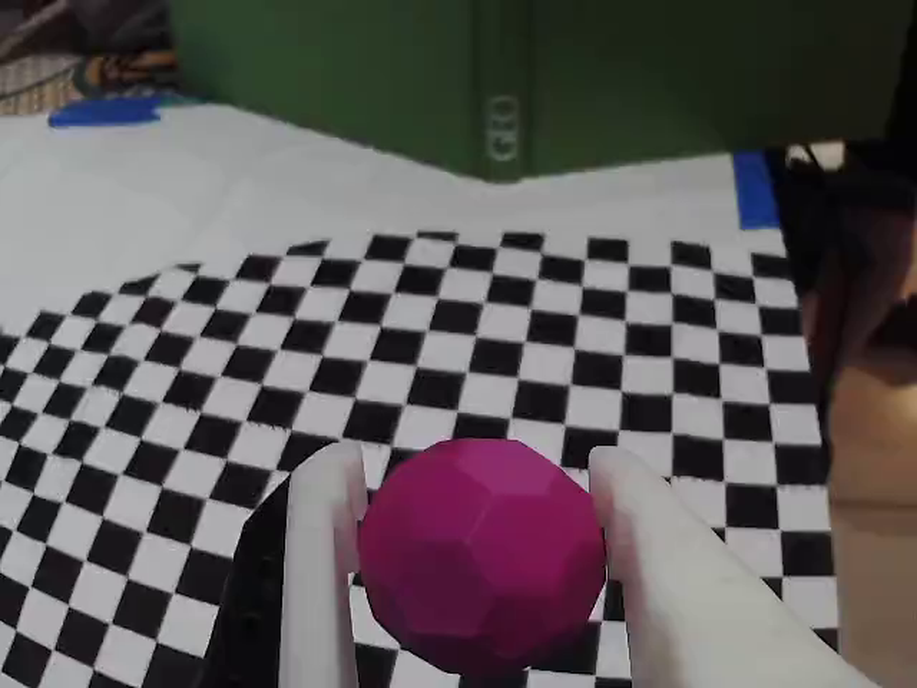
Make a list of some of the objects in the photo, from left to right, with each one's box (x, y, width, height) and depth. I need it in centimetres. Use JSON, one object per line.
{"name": "black and white checkerboard", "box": [0, 234, 837, 454], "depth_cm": 28.0}
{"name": "blue tape", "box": [49, 96, 116, 33], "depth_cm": 48.4}
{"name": "green book", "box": [172, 0, 739, 182], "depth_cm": 37.0}
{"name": "blue tape", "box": [734, 152, 45, 77], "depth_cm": 40.4}

